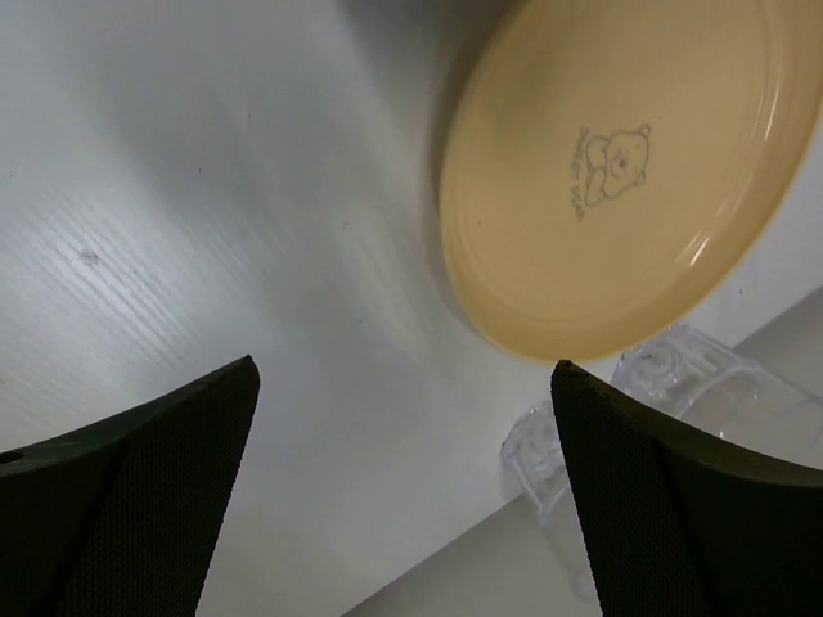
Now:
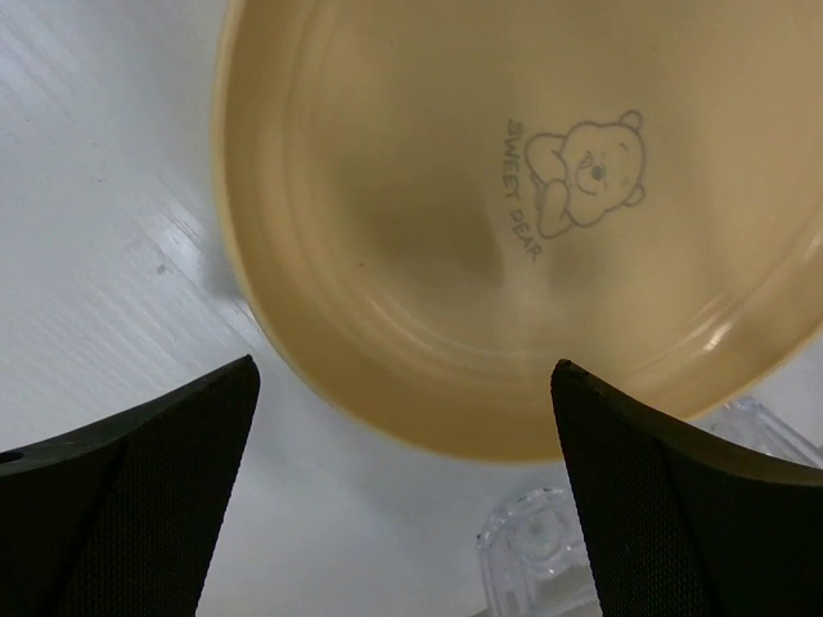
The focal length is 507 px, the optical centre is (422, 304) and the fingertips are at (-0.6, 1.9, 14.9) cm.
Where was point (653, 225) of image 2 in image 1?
[647, 198]
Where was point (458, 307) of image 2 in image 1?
[531, 254]
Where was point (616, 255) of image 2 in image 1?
[624, 218]
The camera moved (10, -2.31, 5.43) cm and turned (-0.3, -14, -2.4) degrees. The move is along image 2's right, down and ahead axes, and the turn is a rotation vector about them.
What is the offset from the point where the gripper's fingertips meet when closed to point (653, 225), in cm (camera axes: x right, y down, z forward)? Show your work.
Same point in image 1: (647, 198)
Lens distortion: small
Without the rotation = (647, 198) rotated by (0.3, 14, 2.4) degrees = (823, 192)
Disparity in x = 823 − 653 = 170 px
Pixels from centre = 823 − 422 = 401 px
Depth = (focal length × move right − pixels from centre × move ahead) ÷ disparity = (507 × 10 − 401 × 5.43) ÷ 170 = (5070 − 2177.43) ÷ 170 = 2892.57 ÷ 170 = 17.0 cm
Right of the camera = (x − centre x) × depth ÷ focal length = (653 − 422) × 17.0 ÷ 507 = 7.7 cm
Down from the camera = (y − centre y) × depth ÷ focal length = (225 − 304) × 17.0 ÷ 507 = -2.6 cm
Offset = (right, down, depth) − fingertips = (7.7, -2.6, 17.0) − (-0.6, 1.9, 14.9) = (8.3, -4.5, 2.1) cm
Is that point where the fingertips would close? no
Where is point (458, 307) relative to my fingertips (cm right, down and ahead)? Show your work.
Same point in image 1: (531, 254)
Lens distortion: small
Without the rotation = (531, 254) rotated by (0.3, 14, 2.4) degrees = (673, 254)
Disparity in x = 673 − 458 = 215 px
Pixels from centre = 673 − 422 = 251 px
Depth = (focal length × move right − pixels from centre × move ahead) ÷ disparity = (507 × 10 − 251 × 5.43) ÷ 215 = (5070 − 1362.93) ÷ 215 = 3707.07 ÷ 215 = 17.2 cm
Right of the camera = (x − centre x) × depth ÷ focal length = (458 − 422) × 17.2 ÷ 507 = 1.2 cm
Down from the camera = (y − centre y) × depth ÷ focal length = (307 − 304) × 17.2 ÷ 507 = 0.1 cm
Offset = (right, down, depth) − fingertips = (1.2, 0.1, 17.2) − (-0.6, 1.9, 14.9) = (1.8, -1.8, 2.3) cm
Is that point where the fingertips would close? no
